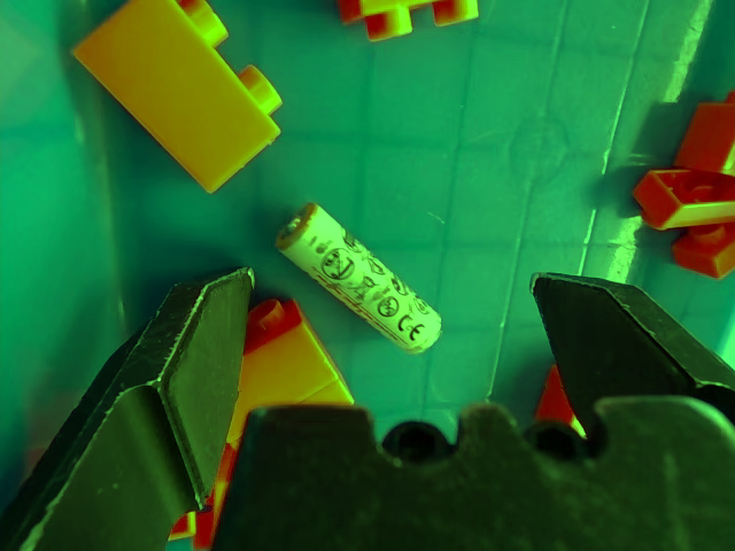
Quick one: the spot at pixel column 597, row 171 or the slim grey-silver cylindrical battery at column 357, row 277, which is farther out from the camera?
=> The spot at pixel column 597, row 171.
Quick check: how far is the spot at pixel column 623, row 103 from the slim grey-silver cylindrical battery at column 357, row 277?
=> 3.8 inches.
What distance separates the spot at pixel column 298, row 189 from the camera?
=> 4.4 inches.
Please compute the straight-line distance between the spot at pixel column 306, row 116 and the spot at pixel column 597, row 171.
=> 3.6 inches.
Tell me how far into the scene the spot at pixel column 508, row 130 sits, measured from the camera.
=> 4.9 inches.
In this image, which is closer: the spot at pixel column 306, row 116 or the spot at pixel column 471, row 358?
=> The spot at pixel column 306, row 116.
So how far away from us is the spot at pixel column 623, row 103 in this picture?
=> 5.2 inches.
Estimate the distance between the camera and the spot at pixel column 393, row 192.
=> 4.7 inches.
